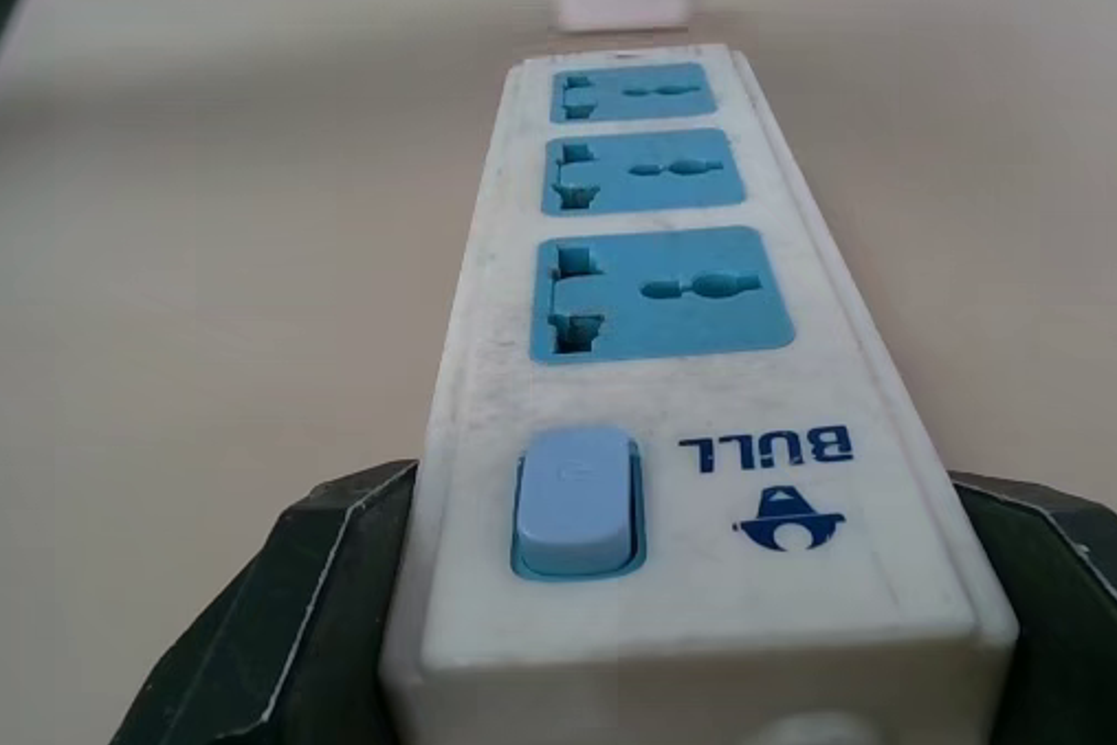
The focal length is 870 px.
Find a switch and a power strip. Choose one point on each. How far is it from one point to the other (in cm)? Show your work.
Switch: at (577, 508), depth ≈ 8.0 cm
Power strip: at (698, 576), depth ≈ 7.7 cm
Gap in the image plane ≈ 1.2 cm
Depth gap = 8.0 - 7.7 = 0.3 cm
Straight-line distance = sqrt(gap in the image plane^2 + depth gap^2) = sqrt(1.2^2 + 0.3^2) = 1.2 cm
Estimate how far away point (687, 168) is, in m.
0.148
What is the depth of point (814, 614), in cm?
7.3
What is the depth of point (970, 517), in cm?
8.3
